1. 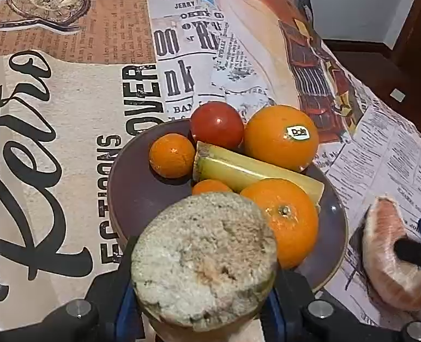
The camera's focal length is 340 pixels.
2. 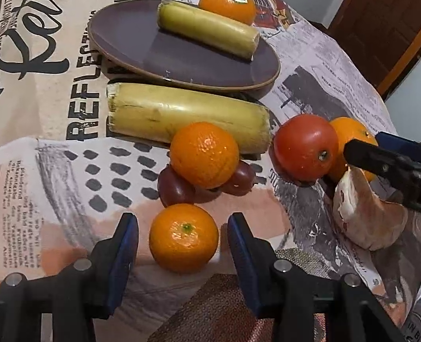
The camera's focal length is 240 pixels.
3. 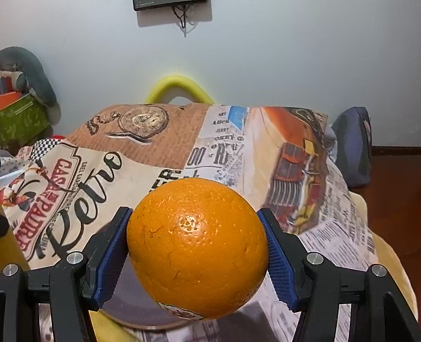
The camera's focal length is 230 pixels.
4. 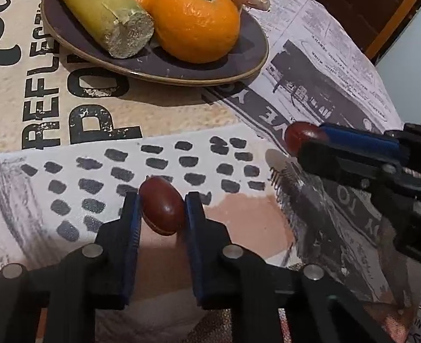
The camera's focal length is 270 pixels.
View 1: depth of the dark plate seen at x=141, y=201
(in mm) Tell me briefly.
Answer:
246 mm from the camera.
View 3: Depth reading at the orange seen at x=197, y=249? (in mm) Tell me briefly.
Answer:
Looks like 81 mm.
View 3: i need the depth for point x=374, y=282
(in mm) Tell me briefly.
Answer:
Looks like 60 mm.
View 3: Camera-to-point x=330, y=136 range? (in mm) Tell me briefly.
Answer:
Roughly 627 mm.
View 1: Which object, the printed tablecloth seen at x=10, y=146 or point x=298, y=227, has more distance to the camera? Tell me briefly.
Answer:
It would be the printed tablecloth seen at x=10, y=146.
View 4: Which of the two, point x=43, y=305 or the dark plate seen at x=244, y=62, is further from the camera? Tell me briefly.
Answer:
The dark plate seen at x=244, y=62 lies farther out.
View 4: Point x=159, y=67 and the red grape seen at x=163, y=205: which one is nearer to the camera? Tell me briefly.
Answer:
the red grape seen at x=163, y=205
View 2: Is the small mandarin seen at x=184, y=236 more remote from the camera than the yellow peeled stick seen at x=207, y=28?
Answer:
Nope
